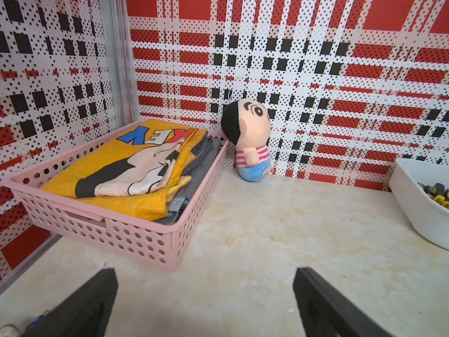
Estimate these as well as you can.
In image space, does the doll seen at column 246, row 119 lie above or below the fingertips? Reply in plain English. In the photo, the doll seen at column 246, row 119 is above the fingertips.
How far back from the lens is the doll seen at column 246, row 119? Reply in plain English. From the lens, the doll is about 377 millimeters away.
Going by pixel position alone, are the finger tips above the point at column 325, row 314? Yes.
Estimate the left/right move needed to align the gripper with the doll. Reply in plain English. The TCP must translate sideways to align with the doll, by 85 millimeters right.
